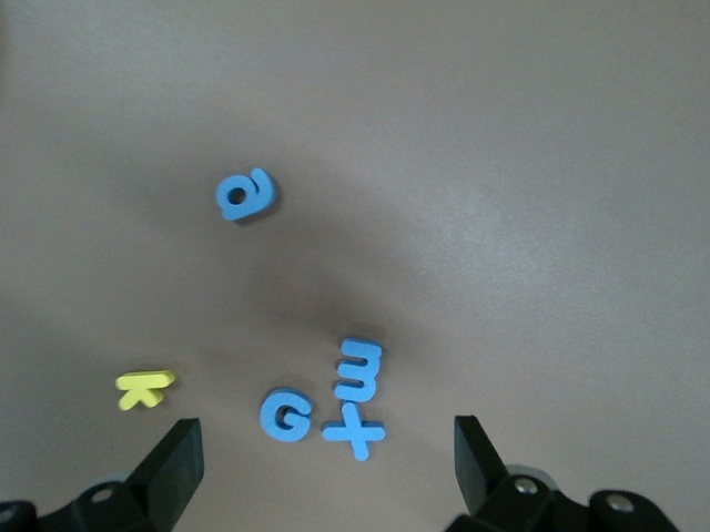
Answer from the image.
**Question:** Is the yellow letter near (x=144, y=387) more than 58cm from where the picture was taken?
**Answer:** no

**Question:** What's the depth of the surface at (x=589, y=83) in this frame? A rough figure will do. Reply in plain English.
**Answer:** Roughly 23cm from the viewpoint.

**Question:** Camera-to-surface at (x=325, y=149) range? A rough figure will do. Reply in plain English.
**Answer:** 25cm from the camera.

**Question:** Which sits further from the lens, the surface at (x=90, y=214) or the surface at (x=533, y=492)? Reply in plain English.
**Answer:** The surface at (x=90, y=214) is the more distant one.

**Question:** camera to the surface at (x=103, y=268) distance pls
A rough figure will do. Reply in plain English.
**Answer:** Around 26cm.

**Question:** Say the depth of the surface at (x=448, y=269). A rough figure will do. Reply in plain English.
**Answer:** Somewhere near 25cm.

